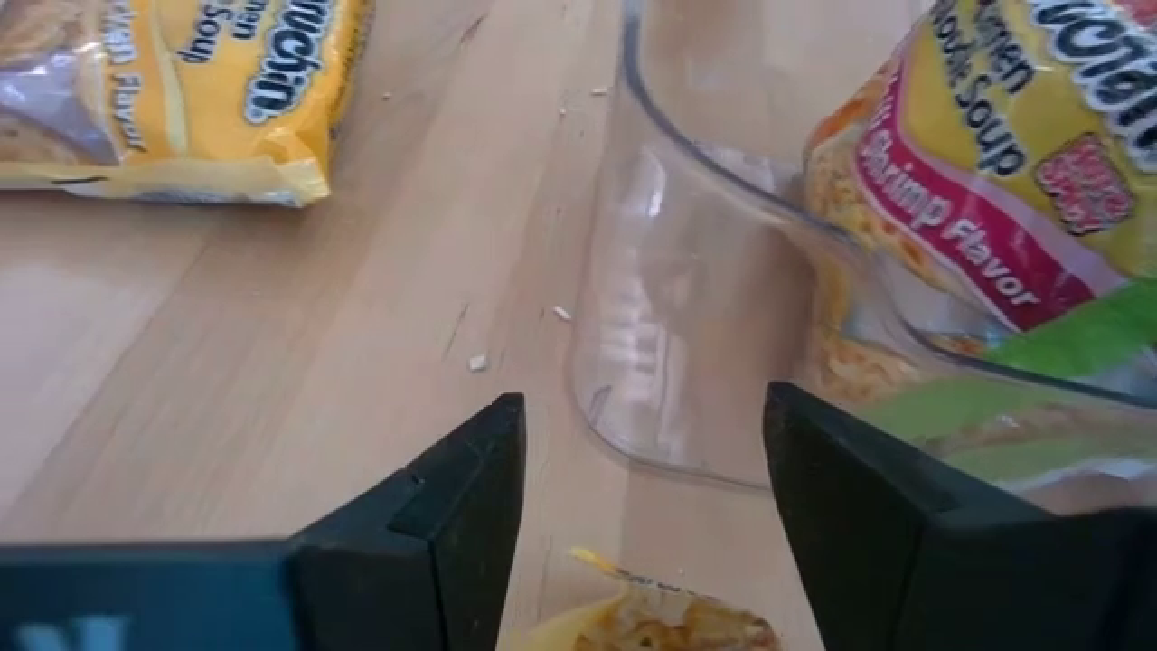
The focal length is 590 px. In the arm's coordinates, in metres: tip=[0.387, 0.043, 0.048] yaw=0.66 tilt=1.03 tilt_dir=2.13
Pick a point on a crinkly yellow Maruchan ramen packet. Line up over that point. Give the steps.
Crinkly yellow Maruchan ramen packet: pixel (174, 98)
Going straight down, the gripper lands at: (581, 525)
Gap right in the picture ≈ -0.123 m
Gap up in the picture ≈ 0.098 m
Picture right, in the arm's axes = (cos(yaw), sin(yaw)) = (cos(0.66), sin(0.66)) = (0.790, 0.613)
Picture up, in the arm's axes = (-sin(yaw), cos(yaw)) = (-0.613, 0.790)
Move = gap right × picture right + gap up × picture up = -0.123 × (0.790, 0.613) + 0.098 × (-0.613, 0.790) = (-0.157, 0.002) m
Target = tip + move = (0.387, 0.043) + (-0.157, 0.002) = (0.230, 0.045) m
Distance to move = √((-0.157)² + 0.002²) = 0.157 m
Lined up before moving (within 0.02 m)? 0.157 ≥ 0.02, so no
